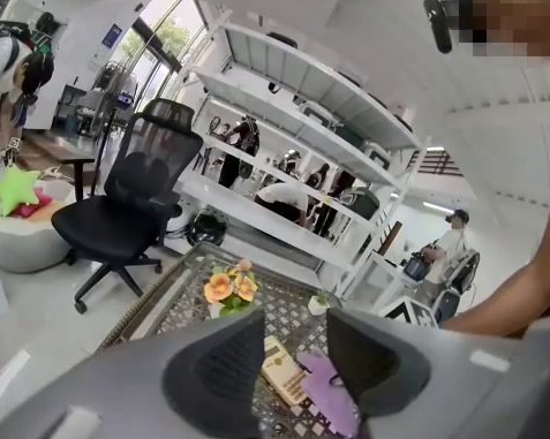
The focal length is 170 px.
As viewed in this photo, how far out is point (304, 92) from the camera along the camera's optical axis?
4.955 ft

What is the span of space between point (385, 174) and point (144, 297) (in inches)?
62.72

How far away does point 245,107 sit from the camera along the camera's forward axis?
1537 millimetres

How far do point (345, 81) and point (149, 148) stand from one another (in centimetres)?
141.6

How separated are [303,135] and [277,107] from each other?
51.0cm

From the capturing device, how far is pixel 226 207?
4.175ft

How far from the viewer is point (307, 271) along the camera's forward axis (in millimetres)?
2020

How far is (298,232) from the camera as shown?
64.83 inches

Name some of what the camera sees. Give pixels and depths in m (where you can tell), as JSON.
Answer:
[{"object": "black office chair", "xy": [127, 201]}, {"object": "calculator", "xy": [281, 368], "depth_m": 0.283}]

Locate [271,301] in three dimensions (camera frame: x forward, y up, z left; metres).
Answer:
(0.527, -0.265, 0.014)

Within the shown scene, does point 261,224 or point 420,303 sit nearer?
point 420,303

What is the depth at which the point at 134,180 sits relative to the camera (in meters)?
0.928

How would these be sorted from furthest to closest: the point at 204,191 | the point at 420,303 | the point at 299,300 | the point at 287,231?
the point at 287,231 → the point at 204,191 → the point at 299,300 → the point at 420,303

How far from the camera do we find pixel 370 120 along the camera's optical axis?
1331 millimetres

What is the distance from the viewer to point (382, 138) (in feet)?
4.986

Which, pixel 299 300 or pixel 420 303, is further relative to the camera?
pixel 299 300

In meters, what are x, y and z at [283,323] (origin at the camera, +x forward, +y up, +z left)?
(0.453, -0.301, -0.019)

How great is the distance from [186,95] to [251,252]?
270.96 inches
